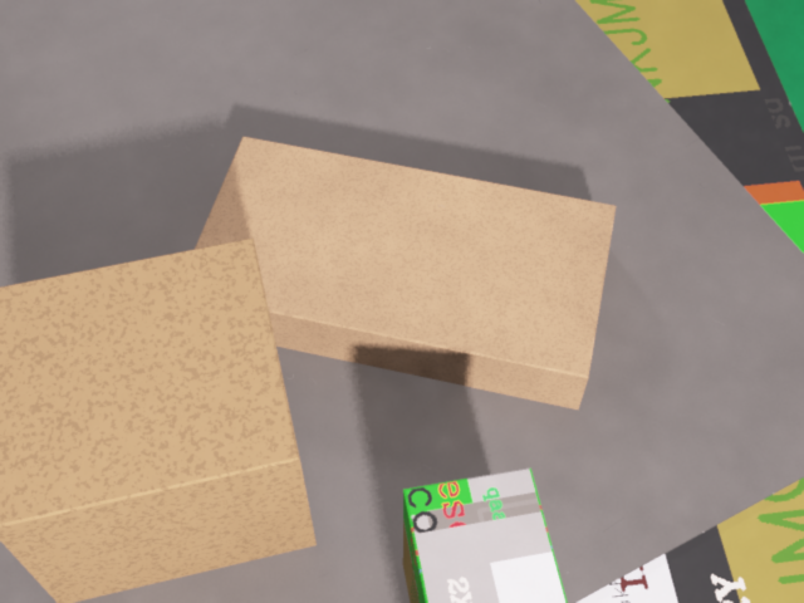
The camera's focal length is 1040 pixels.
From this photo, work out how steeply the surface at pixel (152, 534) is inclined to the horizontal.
About 90°.
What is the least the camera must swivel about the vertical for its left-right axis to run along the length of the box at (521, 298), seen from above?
About 13°.
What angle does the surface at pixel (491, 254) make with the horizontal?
About 0°.
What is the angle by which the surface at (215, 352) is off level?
About 0°.
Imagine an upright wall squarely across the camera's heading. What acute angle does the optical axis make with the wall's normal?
About 57°.
